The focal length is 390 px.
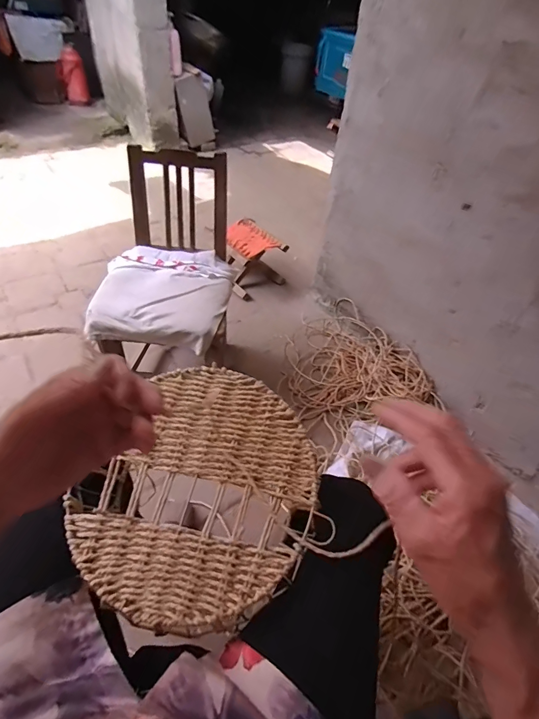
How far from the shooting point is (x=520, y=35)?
2.398 feet

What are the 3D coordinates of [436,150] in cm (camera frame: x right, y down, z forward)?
(40.9, -51.2, 94.6)

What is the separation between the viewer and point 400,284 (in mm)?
1215

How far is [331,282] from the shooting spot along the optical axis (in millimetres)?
1488

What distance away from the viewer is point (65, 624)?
385 mm

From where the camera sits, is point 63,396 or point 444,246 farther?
point 444,246

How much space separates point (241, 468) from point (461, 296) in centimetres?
85.6

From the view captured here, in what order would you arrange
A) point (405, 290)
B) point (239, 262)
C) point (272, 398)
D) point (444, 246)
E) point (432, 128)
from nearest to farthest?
point (272, 398) < point (432, 128) < point (444, 246) < point (405, 290) < point (239, 262)

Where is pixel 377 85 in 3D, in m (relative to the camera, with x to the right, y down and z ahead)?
(0.285, -0.725, 1.020)

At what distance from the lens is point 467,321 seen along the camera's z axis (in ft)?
3.520

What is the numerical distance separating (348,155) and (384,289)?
1.401 feet

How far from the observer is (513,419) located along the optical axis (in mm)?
1072

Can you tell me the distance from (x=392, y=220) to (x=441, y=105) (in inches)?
11.75

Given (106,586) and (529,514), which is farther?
(529,514)

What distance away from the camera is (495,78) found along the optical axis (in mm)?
789

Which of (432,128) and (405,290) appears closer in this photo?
(432,128)

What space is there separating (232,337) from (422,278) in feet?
2.311

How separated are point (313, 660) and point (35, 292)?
1.589 metres

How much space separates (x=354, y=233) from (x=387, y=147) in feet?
0.928

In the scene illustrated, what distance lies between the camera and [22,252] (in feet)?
5.662

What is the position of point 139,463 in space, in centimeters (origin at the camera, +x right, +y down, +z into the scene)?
(-15.7, 12.5, 46.6)

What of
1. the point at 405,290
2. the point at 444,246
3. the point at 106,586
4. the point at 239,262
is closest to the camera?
the point at 106,586

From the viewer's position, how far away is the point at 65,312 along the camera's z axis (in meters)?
1.496
